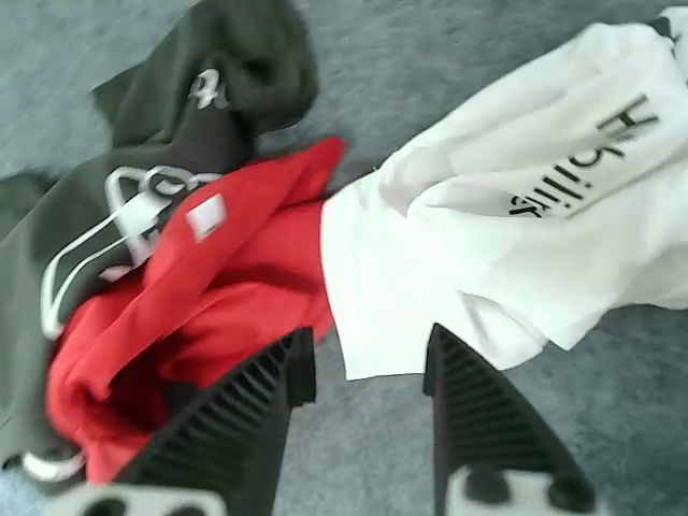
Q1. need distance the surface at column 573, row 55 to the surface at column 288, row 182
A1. 14.7 centimetres.

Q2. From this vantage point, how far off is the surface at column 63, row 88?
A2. 33.2 centimetres.

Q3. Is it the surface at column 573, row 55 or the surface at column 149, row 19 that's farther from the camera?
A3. The surface at column 149, row 19.

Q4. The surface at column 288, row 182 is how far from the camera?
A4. 23.8 centimetres.

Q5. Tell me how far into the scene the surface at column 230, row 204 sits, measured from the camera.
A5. 21.8 centimetres.

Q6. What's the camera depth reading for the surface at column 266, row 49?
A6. 27.4 centimetres.

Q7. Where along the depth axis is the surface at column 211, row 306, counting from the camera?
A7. 25.3 centimetres.

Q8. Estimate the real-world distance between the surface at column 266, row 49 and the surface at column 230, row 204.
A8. 10.9 centimetres.

